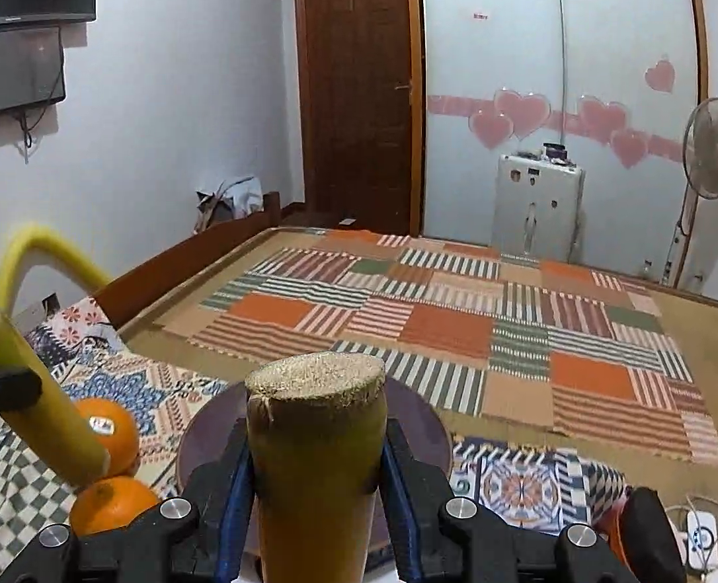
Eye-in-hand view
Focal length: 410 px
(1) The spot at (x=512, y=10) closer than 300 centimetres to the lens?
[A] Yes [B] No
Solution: A
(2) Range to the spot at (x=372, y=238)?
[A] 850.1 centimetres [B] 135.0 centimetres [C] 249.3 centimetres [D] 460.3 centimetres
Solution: B
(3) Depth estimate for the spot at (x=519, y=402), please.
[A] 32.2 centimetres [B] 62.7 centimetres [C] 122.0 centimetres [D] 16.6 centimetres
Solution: B
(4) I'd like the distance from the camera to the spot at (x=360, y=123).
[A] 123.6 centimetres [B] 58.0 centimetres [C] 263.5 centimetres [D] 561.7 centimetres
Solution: C
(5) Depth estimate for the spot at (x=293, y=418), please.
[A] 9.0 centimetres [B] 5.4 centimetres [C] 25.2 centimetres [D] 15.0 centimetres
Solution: A
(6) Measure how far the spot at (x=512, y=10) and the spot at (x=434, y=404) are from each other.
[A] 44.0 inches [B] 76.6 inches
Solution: B
